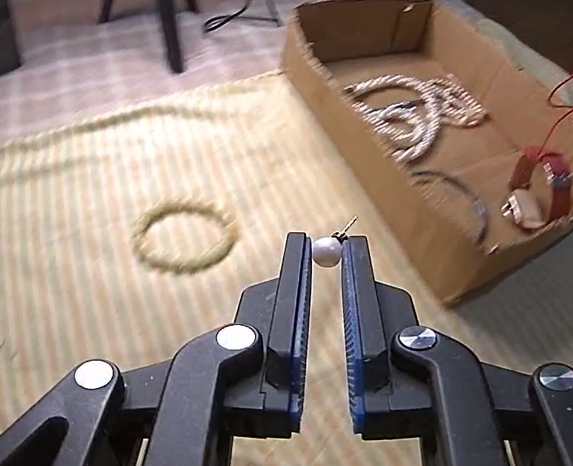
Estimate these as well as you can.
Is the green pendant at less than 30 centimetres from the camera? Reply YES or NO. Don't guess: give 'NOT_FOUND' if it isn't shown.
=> NOT_FOUND
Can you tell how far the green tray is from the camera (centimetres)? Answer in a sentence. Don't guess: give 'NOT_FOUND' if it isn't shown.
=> NOT_FOUND
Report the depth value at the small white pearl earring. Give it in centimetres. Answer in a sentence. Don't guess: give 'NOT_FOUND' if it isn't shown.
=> The small white pearl earring sits about 12.4 centimetres away.
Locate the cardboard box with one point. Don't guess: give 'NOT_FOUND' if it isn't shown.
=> (x=365, y=138)
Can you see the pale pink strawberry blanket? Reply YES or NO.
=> NO
